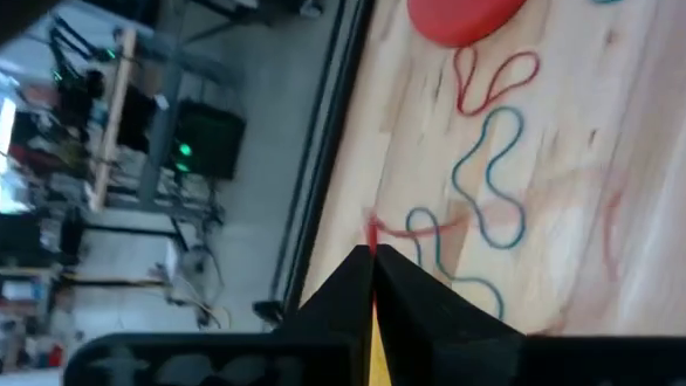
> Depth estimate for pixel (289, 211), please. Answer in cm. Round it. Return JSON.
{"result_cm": 218}
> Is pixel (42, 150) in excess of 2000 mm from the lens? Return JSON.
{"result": true}
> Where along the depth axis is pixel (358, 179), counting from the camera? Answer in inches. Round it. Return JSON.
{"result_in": 19}
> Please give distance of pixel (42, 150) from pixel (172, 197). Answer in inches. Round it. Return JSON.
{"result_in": 41}
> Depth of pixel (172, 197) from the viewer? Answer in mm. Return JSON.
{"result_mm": 2937}
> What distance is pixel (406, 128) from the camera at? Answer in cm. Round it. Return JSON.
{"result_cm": 43}
